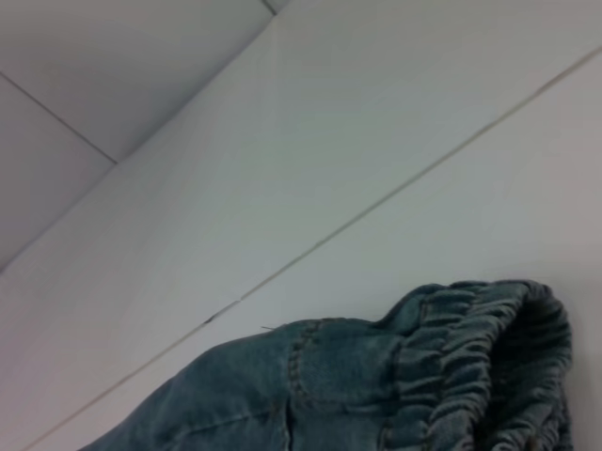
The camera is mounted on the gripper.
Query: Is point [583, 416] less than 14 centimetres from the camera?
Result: no
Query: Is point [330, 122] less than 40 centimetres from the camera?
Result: no
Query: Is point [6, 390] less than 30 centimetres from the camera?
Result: no
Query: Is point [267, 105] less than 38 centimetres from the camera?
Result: no
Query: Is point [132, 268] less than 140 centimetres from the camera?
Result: yes
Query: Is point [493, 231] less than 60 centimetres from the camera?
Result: yes
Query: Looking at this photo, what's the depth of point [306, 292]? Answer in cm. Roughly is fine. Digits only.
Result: 38
